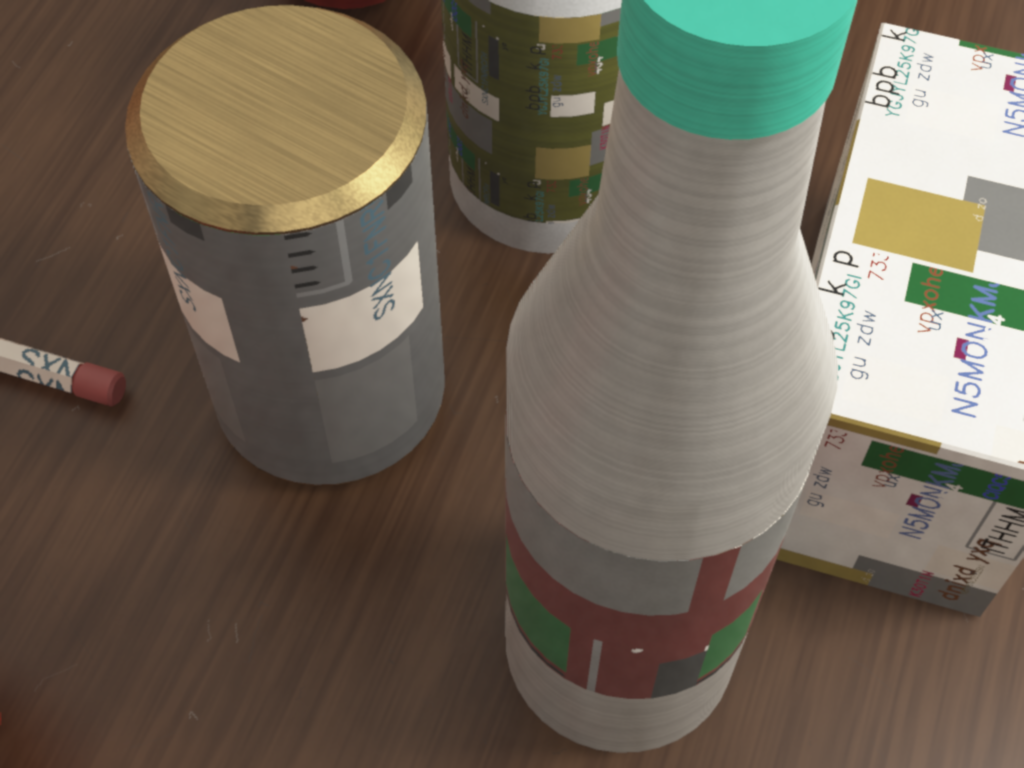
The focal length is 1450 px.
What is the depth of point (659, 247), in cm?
21.2
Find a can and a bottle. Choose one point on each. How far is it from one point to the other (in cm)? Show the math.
Can: at (298, 235), depth ≈ 30.4 cm
Bottle: at (670, 374), depth ≈ 23.0 cm
Gap across the image ≈ 7.6 cm
Depth gap = 30.4 - 23.0 = 7.4 cm
Total distance = √(gap across the image² + depth gap²) = √(7.6² + 7.4²) = 10.6 cm
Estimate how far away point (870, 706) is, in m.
0.371
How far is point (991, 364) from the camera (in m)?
0.333
